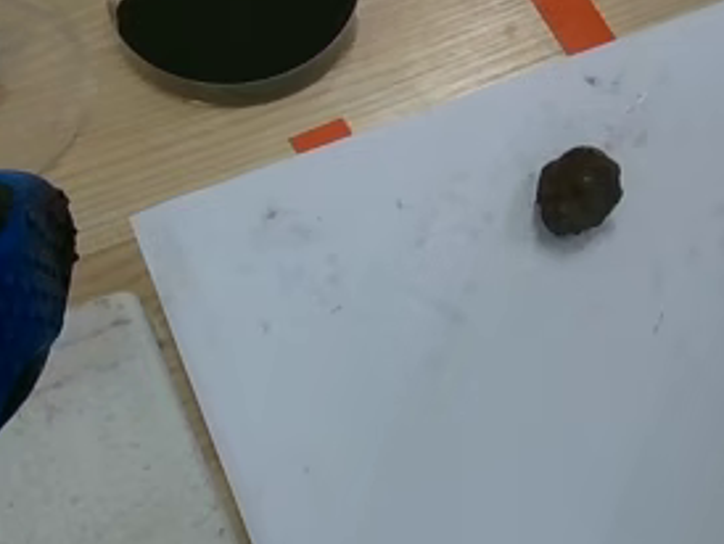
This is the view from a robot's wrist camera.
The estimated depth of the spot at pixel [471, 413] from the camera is 30.3 centimetres.
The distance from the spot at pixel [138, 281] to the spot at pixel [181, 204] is 2.9 centimetres.
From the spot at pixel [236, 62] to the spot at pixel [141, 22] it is 3.9 centimetres.
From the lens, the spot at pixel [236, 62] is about 35.6 centimetres away.
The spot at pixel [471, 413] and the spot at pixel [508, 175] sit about 8.2 centimetres from each other.
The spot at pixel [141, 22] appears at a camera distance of 36.6 centimetres.
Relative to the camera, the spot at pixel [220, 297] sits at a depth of 32.0 centimetres.
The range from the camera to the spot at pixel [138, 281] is 32.3 centimetres.
